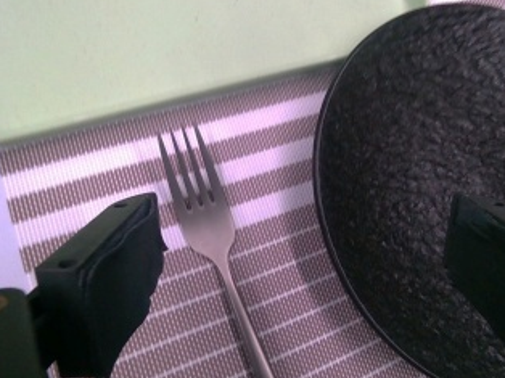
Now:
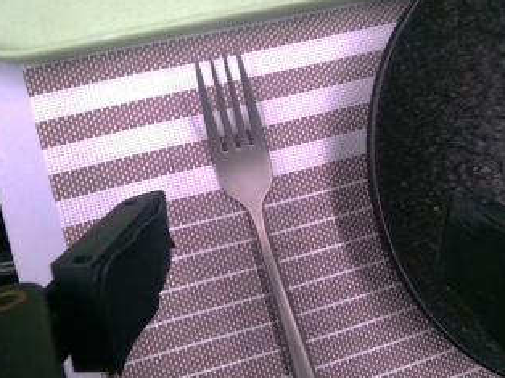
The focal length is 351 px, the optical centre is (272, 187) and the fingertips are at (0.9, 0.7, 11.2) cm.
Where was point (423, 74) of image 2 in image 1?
[355, 130]
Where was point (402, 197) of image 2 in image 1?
[351, 235]
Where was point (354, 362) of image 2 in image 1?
out of view
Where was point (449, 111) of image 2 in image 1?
[382, 159]
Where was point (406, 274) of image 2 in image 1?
[364, 306]
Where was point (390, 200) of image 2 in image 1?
[340, 239]
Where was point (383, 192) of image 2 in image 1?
[333, 232]
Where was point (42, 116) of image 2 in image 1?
[14, 194]
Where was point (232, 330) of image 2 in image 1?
out of view
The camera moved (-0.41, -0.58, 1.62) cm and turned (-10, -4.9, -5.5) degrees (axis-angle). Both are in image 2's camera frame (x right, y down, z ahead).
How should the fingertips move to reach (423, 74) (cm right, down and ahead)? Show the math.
Match in image 1: (355, 130)
Lens distortion: small
Without the rotation = (355, 130) rotated by (10, 4.9, 5.5) degrees = (400, 73)
Shift in x = 400 - 423 = -23 px
Pixels from centre = 400 - 272 = 128 px
Depth = (focal length * move right - pixels from centre * move ahead) / shift = (351 * (-0.41) - 128 * 1.62) / (-23) = (-143.91 - 207.36) / (-23) = -351.27 / (-23) = 15.3 cm
Right of the camera = (x - centre x) * depth / focal length = (423 - 272) * 15.3 / 351 = 6.6 cm
Down from the camera = (y - centre y) * depth / focal length = (74 - 187) * 15.3 / 351 = -4.9 cm
From the fingertips = (right, down, depth) - fingertips = (6.6, -4.9, 15.3) - (0.9, 0.7, 11.2) = (5.7, -5.6, 4.1) cm
If I closed now, would that point be between the fingertips? no
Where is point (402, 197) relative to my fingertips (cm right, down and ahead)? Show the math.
Match in image 1: (351, 235)
Lens distortion: small
Without the rotation = (351, 235) rotated by (10, 4.9, 5.5) degrees = (380, 183)
Shift in x = 380 - 402 = -22 px
Pixels from centre = 380 - 272 = 108 px
Depth = (focal length * move right - pixels from centre * move ahead) / shift = (351 * (-0.41) - 108 * 1.62) / (-22) = (-143.91 - 174.96) / (-22) = -318.87 / (-22) = 14.5 cm
Right of the camera = (x - centre x) * depth / focal length = (402 - 272) * 14.5 / 351 = 5.4 cm
Down from the camera = (y - centre y) * depth / focal length = (197 - 187) * 14.5 / 351 = 0.4 cm
From the fingertips = (right, down, depth) - fingertips = (5.4, 0.4, 14.5) - (0.9, 0.7, 11.2) = (4.5, -0.3, 3.3) cm
If I closed now, would that point be between the fingertips? no
